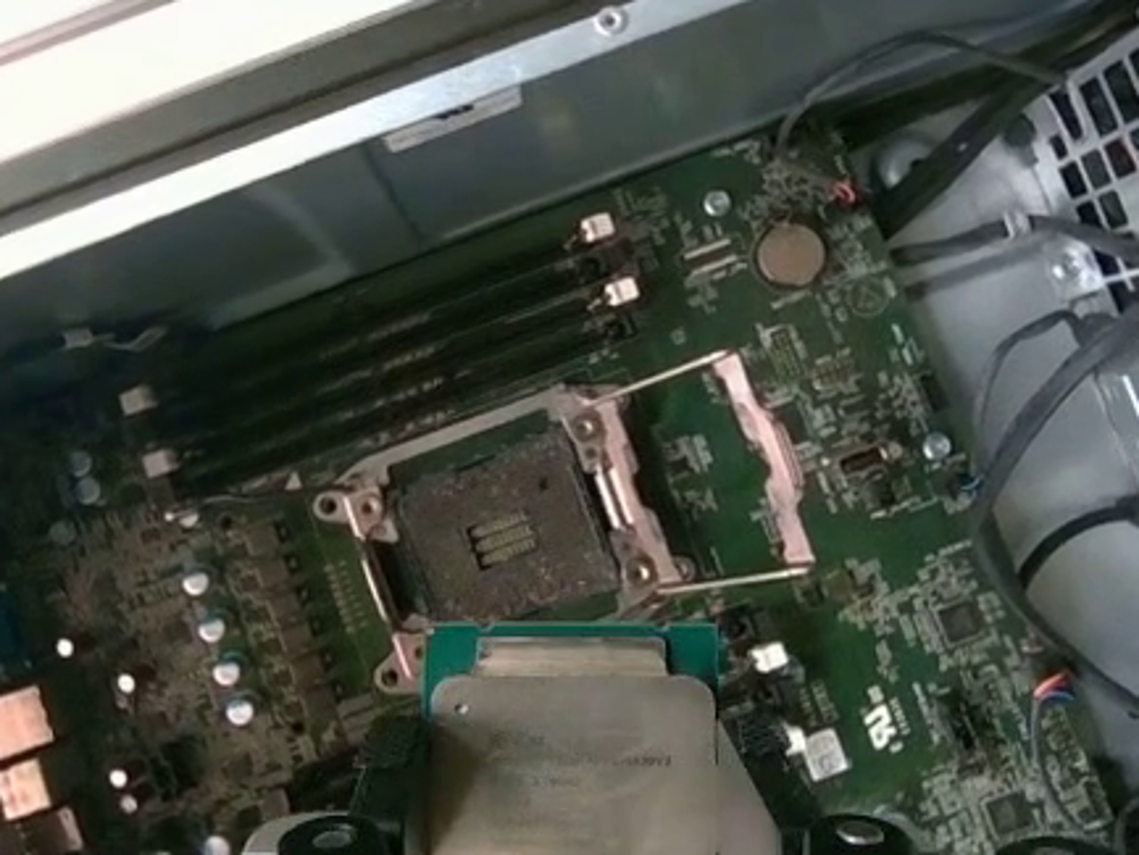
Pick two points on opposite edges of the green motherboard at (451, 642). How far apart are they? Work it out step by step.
Real size ≈ 28.4 cm
Edges: (59, 775), (967, 469)
Size in pixels = √((967 − 59)² + (775 − 469)²) = 958 px
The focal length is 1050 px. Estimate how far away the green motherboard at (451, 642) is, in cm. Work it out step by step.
Distance from the camera = focal length × real size / size in pixels = 1050 × 28.4 / 958 = 31.1 cm
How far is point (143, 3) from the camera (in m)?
0.362
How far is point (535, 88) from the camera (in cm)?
22.1
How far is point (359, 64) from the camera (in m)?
0.179
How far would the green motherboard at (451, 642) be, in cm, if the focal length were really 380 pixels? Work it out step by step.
Distance from the camera = focal length × real size / size in pixels = 380 × 28.4 / 958 = 11.3 cm
